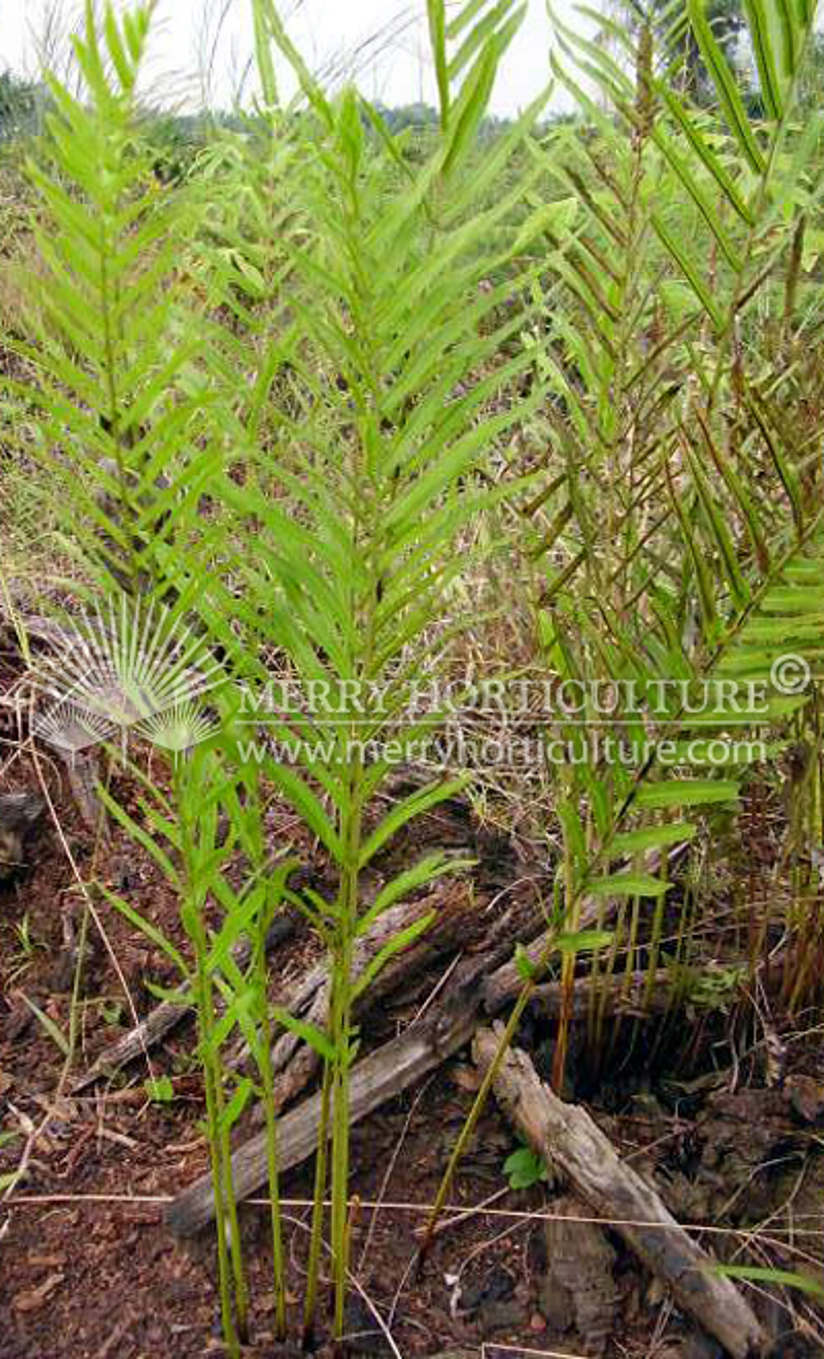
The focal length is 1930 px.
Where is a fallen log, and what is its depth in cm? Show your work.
Location: (365, 1094)
Edge pixels: (172, 1226), (485, 966)
Size in pixels = √((485 − 172)² + (1226 − 966)²) = 407 px
True size ≈ 55.0 cm
Depth = focal length × true size ÷ size in pixels = 1930 × 55.0 ÷ 407 = 260.8 cm
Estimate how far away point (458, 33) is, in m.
1.806
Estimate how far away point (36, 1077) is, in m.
2.773
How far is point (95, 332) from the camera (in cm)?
188.5
